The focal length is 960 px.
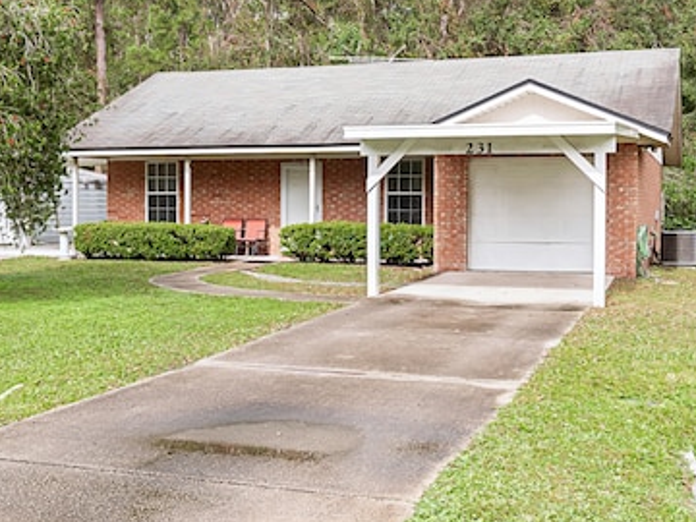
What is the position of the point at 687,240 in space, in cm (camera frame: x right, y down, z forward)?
(681, -42, 2010)

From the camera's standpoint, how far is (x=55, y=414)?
6.95 metres

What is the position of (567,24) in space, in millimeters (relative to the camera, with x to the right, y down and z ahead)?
(8646, -9390, 38775)

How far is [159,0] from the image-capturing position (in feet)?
146

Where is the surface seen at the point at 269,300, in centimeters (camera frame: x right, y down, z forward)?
(-112, 57, 1375)

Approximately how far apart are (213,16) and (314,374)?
133 ft

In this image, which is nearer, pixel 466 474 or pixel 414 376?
pixel 466 474

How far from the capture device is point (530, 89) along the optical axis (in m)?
16.0

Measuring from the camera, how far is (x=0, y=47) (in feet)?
42.0

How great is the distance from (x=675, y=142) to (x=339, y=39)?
20023 millimetres

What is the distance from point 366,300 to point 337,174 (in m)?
8.21

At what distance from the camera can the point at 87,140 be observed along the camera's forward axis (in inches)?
877

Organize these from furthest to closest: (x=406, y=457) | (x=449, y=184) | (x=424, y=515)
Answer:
(x=449, y=184), (x=406, y=457), (x=424, y=515)

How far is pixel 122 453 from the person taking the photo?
234 inches

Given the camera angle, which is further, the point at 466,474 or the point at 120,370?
the point at 120,370

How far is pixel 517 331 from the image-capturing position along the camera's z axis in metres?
11.0

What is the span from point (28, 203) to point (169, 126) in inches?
352

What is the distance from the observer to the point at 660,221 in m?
23.1

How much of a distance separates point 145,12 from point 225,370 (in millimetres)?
40828

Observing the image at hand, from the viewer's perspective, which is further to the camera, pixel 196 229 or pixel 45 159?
pixel 196 229

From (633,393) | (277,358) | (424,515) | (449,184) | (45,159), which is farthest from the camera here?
(449,184)

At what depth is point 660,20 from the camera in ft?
129

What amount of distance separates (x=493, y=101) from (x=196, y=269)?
6852 mm
